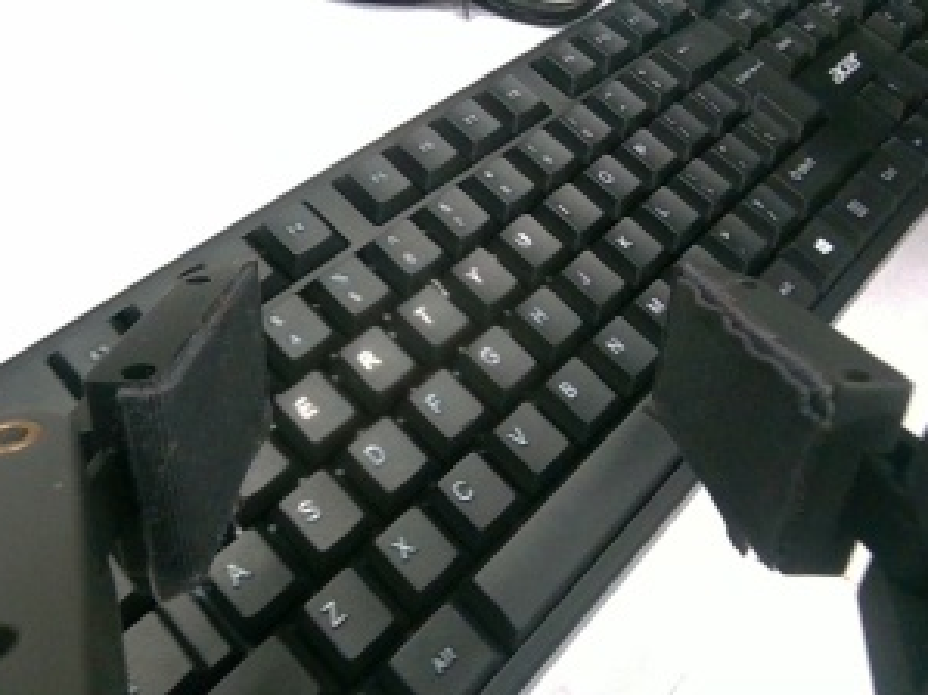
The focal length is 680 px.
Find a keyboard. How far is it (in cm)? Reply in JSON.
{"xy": [740, 131], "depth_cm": 21.7}
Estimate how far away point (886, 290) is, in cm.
22.3
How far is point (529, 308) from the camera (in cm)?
17.2
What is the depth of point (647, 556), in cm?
16.8
